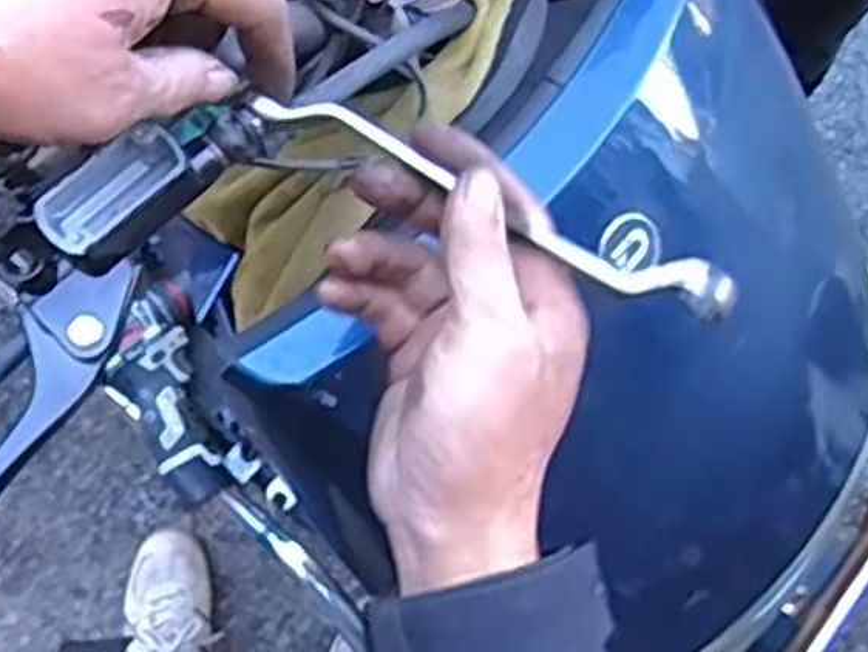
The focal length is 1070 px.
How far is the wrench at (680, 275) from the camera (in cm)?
37.3
